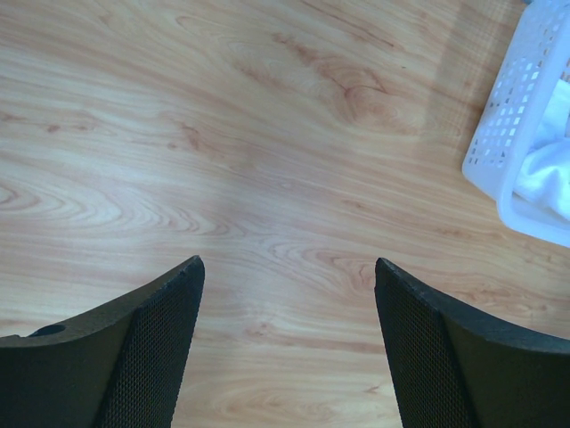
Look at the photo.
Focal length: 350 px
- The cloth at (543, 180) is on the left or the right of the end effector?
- right
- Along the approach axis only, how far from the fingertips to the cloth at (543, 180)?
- 18.6cm
